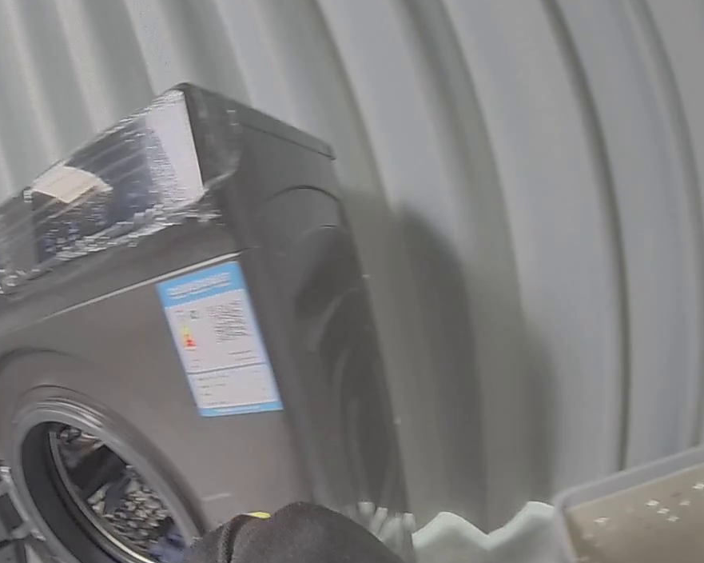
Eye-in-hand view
**Estimate depth: the spot at pixel x=297, y=39. Give it in centimetres. Return JSON.**
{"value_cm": 73.4}

**Which is the more distant of the spot at pixel x=228, y=233 and the spot at pixel x=248, y=87? Return JSON.**
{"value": "spot at pixel x=248, y=87"}

**i need the depth for the spot at pixel x=224, y=433
Give it in centimetres. Return JSON.**
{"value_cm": 29.6}

**Give me the depth of the spot at pixel x=519, y=333. Give it in centimetres. Return JSON.**
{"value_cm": 82.4}

**the spot at pixel x=190, y=117 or the spot at pixel x=577, y=220 nearer to camera
Return JSON.**
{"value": "spot at pixel x=190, y=117"}

**For the log: distance between the spot at pixel x=190, y=117 and the spot at pixel x=519, y=333? Give it in centimetres. Return JSON.**
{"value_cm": 74.2}

